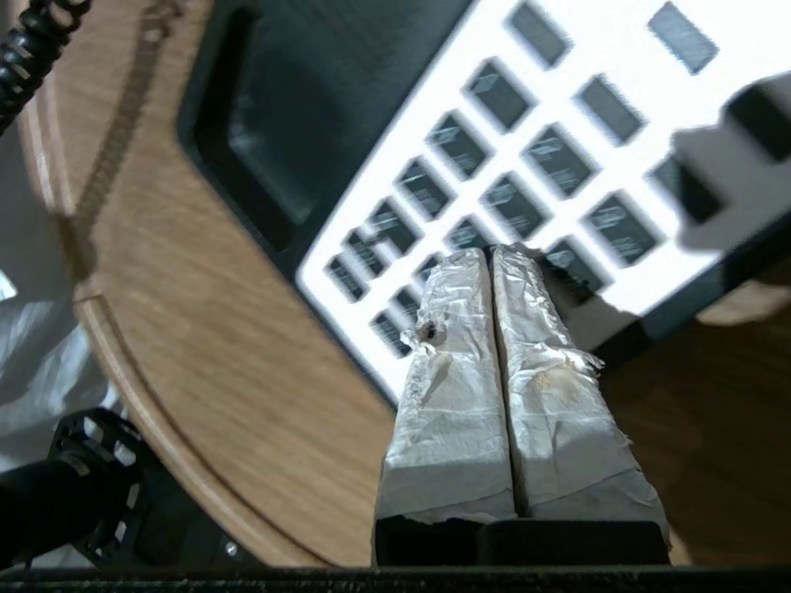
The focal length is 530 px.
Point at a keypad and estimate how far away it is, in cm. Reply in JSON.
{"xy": [554, 165], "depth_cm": 11.0}
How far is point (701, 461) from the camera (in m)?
0.157
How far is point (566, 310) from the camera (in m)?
0.124
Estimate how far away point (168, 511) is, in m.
0.511
